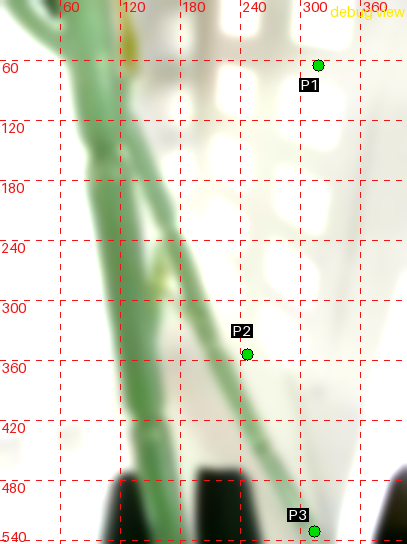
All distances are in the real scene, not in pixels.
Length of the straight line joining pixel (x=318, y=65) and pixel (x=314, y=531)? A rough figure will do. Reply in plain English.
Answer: Best guess: 6 inches.
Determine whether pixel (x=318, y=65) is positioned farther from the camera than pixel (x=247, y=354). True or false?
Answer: False.
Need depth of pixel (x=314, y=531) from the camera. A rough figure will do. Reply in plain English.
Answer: It's about 7 inches away.
